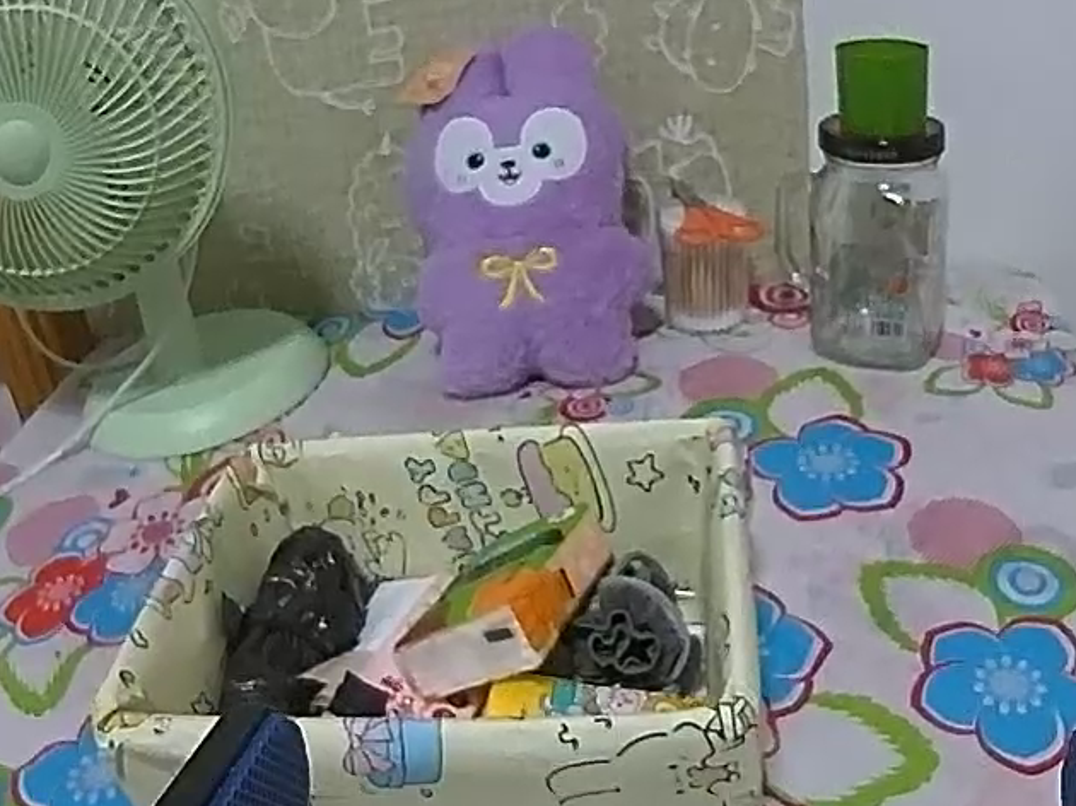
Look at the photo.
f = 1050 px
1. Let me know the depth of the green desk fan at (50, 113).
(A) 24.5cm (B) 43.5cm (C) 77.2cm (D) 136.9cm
B
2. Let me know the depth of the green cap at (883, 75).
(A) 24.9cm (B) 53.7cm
B
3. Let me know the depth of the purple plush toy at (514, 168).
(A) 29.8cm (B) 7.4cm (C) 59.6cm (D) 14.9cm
C
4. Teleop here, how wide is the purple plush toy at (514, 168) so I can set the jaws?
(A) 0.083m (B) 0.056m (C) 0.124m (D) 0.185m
C
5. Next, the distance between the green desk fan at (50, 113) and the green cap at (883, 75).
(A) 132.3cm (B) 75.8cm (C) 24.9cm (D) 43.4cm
D
